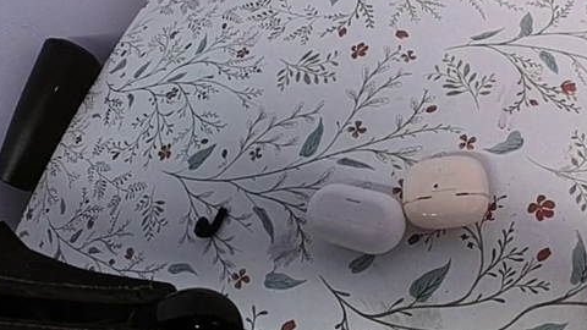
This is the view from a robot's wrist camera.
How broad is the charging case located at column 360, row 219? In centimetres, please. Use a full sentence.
Measured across, the charging case located at column 360, row 219 comes to 3.8 centimetres.
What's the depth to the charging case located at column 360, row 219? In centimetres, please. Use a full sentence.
Relative to the camera, the charging case located at column 360, row 219 sits at a depth of 25.0 centimetres.
